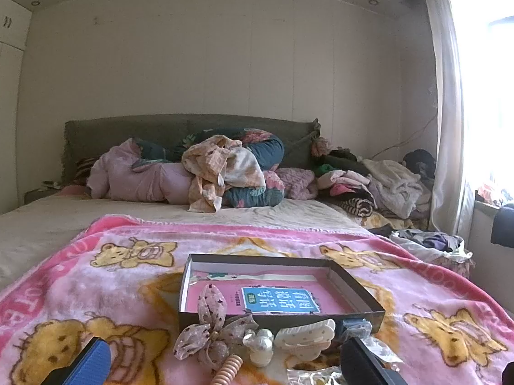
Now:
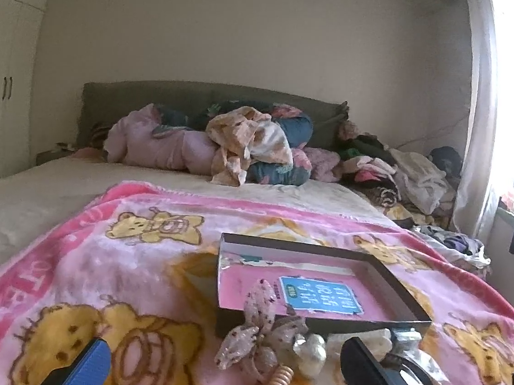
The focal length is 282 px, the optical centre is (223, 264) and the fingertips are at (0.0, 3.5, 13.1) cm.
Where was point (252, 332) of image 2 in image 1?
[204, 328]
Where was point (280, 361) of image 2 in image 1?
[231, 352]
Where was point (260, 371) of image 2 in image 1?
[214, 361]
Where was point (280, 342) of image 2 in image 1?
[231, 336]
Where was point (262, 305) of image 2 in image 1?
[213, 306]
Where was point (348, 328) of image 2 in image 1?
[297, 322]
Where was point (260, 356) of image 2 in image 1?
[214, 348]
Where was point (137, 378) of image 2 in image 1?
[112, 371]
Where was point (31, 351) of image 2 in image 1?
[28, 357]
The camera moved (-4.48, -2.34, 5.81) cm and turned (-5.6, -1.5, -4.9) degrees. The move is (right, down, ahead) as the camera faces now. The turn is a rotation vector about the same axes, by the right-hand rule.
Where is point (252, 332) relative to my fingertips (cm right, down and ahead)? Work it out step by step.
In image 1: (204, 328)
Lens distortion: small
Corrected for the turn = (204, 328) rotated by (5.6, 1.5, 4.9) degrees = (208, 298)
Shift in x = 208 - 252 = -44 px
Pixels from centre = 208 - 223 = -15 px
Depth = (focal length * move right - pixels from centre * move ahead) / shift = (282 * (-4.48) - (-15) * 5.81) / (-44) = (-1263.36 - (-87.15)) / (-44) = -1176.21 / (-44) = 26.7 cm
Right of the camera ≈ 2.9 cm
Down from the camera ≈ 6.7 cm
From the fingertips = (right, down, depth) - fingertips = (2.9, 6.7, 26.7) - (0.0, 3.5, 13.1) = (2.9, 3.2, 13.6) cm
Between the fingers? no
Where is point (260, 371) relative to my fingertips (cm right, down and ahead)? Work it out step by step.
In image 1: (214, 361)
Lens distortion: too large to triangulate
Estimated depth ≈ 25.2 cm
Right of the camera ≈ 3.6 cm
Down from the camera ≈ 10.2 cm
From the fingertips = (right, down, depth) - fingertips = (3.6, 10.2, 25.2) - (0.0, 3.5, 13.1) = (3.6, 6.7, 12.1) cm
Between the fingers? no
